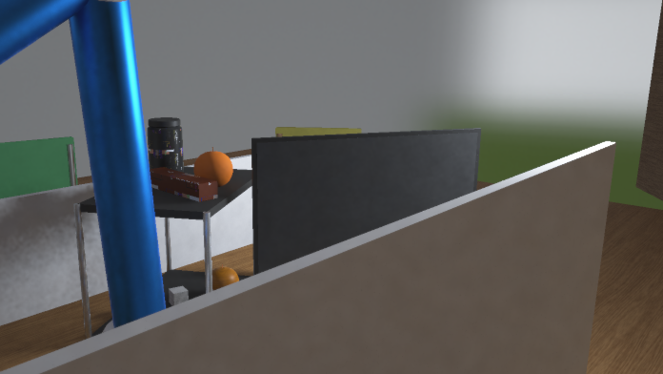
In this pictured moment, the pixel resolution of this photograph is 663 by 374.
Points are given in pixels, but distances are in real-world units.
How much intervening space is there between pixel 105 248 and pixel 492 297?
1.844ft

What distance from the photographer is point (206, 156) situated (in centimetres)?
127.0

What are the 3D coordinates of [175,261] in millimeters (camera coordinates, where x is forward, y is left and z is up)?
(1754, 452, -217)

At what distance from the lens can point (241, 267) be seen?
165.8 centimetres

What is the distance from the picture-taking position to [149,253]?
2.810ft

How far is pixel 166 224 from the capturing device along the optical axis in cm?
155.7

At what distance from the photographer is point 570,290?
1.219m

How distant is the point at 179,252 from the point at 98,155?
3.263 ft

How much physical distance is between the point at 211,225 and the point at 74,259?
1.463 ft

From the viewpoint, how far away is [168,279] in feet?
4.999

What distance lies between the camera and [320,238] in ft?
4.290

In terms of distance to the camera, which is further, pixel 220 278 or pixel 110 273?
pixel 220 278

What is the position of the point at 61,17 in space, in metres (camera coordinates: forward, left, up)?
(0.721, 0.322, 0.201)

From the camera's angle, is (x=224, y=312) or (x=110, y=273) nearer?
(x=224, y=312)

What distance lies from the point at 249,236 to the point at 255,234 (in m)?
0.737

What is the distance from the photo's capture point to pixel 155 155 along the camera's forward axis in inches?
53.45
